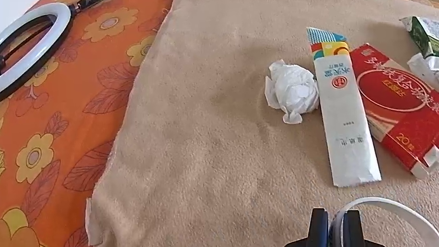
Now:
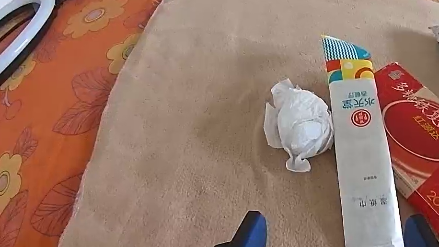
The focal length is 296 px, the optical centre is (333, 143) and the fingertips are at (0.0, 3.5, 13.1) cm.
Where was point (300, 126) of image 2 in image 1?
[292, 88]
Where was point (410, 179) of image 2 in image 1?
[381, 125]
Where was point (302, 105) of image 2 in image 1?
[293, 74]
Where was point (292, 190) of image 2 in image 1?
[289, 138]
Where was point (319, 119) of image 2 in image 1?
[307, 83]
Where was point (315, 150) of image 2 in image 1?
[305, 107]
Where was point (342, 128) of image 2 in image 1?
[325, 90]
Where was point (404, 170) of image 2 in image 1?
[376, 119]
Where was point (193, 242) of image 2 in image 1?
[211, 178]
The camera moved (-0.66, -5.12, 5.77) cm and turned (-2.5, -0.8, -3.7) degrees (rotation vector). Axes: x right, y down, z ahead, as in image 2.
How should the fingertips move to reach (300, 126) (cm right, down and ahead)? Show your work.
Match in image 1: (292, 88)
Lens distortion: small
Corrected for the turn = (292, 88) rotated by (2.5, 0.8, 3.7) degrees = (300, 72)
Shift in y = 72 − 126 = -54 px
Pixels from centre = 72 − 143 = -71 px
Depth = (focal length × move down − pixels from centre × move ahead) ÷ shift = (296 × (-5.12) − (-71) × 5.77) ÷ (-54) = (-1515.52 − (-409.67)) ÷ (-54) = -1105.85 ÷ (-54) = 20.5 cm
Right of the camera = (x − centre x) × depth ÷ focal length = (300 − 333) × 20.5 ÷ 296 = -2.3 cm
Down from the camera = (y − centre y) × depth ÷ focal length = (126 − 143) × 20.5 ÷ 296 = -1.2 cm
Offset = (right, down, depth) − fingertips = (-2.3, -1.2, 20.5) − (0.0, 3.5, 13.1) = (-2.3, -4.7, 7.4) cm
Between the fingers? no
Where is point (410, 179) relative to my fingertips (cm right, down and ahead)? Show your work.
Match in image 1: (381, 125)
Lens distortion: small
Corrected for the turn = (381, 125) rotated by (2.5, 0.8, 3.7) degrees = (387, 115)
Shift in y = 115 − 179 = -64 px
Pixels from centre = 115 − 143 = -28 px
Depth = (focal length × move down − pixels from centre × move ahead) ÷ shift = (296 × (-5.12) − (-28) × 5.77) ÷ (-64) = (-1515.52 − (-161.56)) ÷ (-64) = -1353.96 ÷ (-64) = 21.2 cm
Right of the camera ≈ 5.7 cm
Down from the camera ≈ 2.6 cm
Offset = (right, down, depth) − fingertips = (5.7, 2.6, 21.2) − (0.0, 3.5, 13.1) = (5.7, -0.9, 8.1) cm
Between the fingers? no
